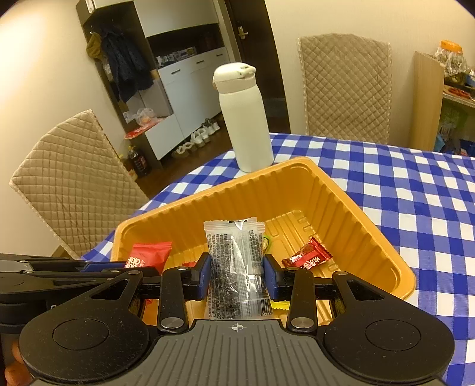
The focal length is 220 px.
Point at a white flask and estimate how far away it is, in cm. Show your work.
Pixel: (245, 119)
Opposite edges: (224, 121), (265, 112)
Span in the image = sqrt((265 - 224)^2 + (121 - 112)^2) = 42 px
Physical span: about 6.7 cm
Distance = focal length * physical span / span in the image = 220 * 6.7 / 42 = 35.1 cm
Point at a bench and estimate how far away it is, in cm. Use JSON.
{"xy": [416, 193], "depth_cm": 25.9}
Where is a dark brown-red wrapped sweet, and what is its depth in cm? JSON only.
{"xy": [307, 257], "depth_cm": 22.7}
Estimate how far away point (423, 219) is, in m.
0.225
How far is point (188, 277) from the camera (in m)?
0.095
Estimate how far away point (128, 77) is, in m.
1.563
